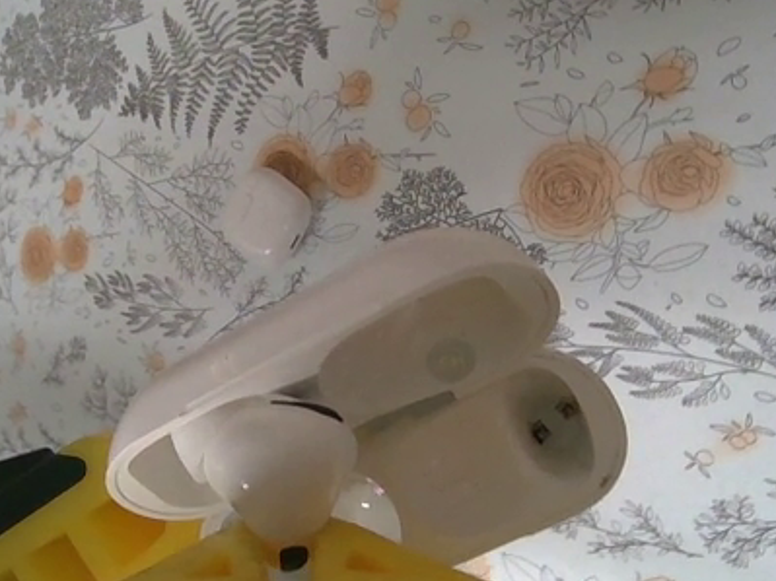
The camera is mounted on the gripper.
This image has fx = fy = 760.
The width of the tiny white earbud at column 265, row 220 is 4.3 cm.
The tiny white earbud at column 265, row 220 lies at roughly 37.9 cm from the camera.
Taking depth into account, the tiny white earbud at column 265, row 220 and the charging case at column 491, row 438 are 28.7 cm apart.
